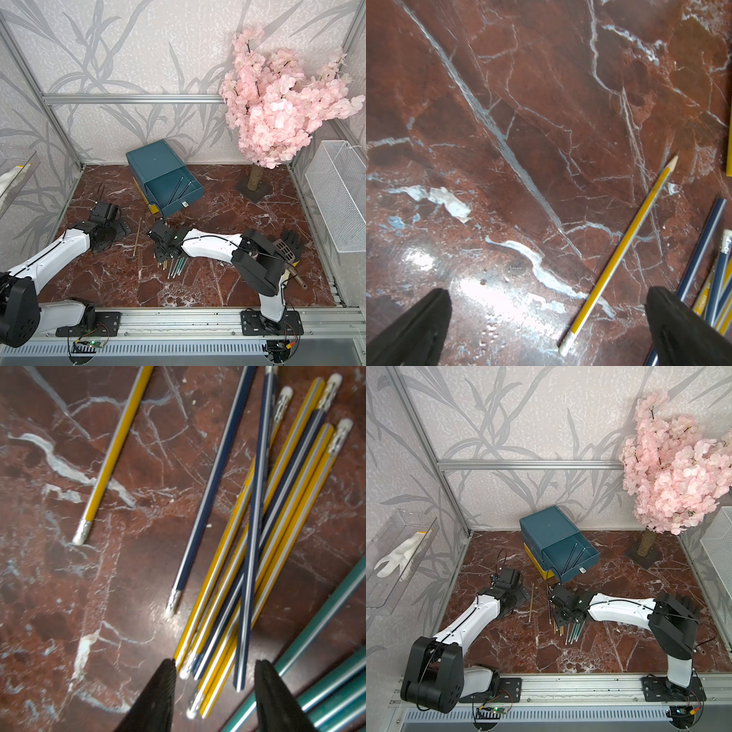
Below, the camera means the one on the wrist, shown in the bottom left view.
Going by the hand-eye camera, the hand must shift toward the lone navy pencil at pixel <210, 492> up.
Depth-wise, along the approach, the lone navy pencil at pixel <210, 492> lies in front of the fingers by 7 centimetres.
